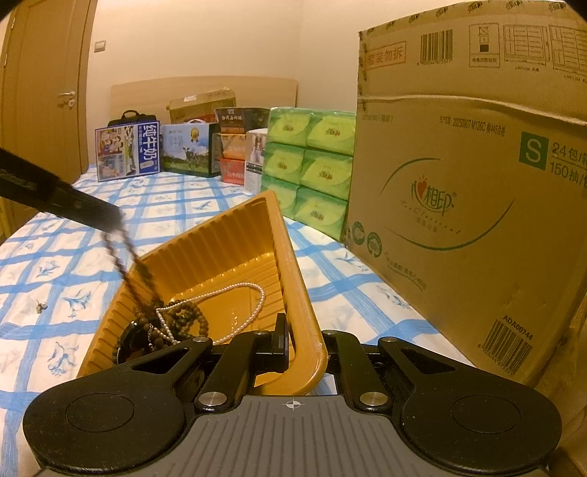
> So how far away from us is the bed at x=206, y=206 in this picture in metres? If something is missing from the image, reply "N/A".
0.670 m.
> Where in the image do you see the big cardboard box, and how far from the camera (in metres)? If something is missing from the image, reply "N/A".
x=470, y=206, 0.242 m
> How far is the spot at pixel x=241, y=173 from where the picture was taken in metres?
0.853 m.
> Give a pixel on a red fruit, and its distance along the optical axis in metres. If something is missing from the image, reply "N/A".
N/A
